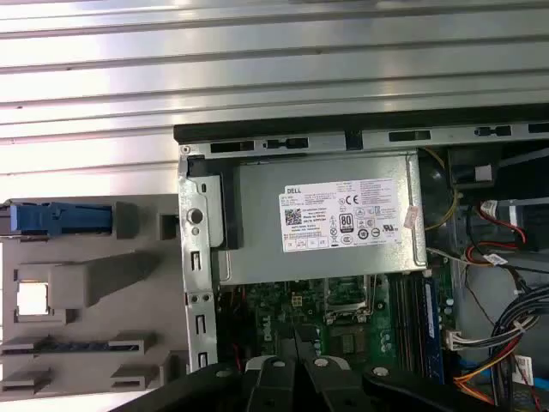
Looking through the camera, the spot at pixel 207,83 is about 384 mm away.
Of the spot at pixel 204,143 and the spot at pixel 142,371, the more distant from the viewpoint is the spot at pixel 142,371.
Out of the spot at pixel 458,362 and the spot at pixel 220,189, closest to the camera is the spot at pixel 220,189.
distance from the spot at pixel 447,26 to the spot at pixel 142,371 is roughly 514 mm
The distance from the camera to the spot at pixel 447,26 is 395 mm.
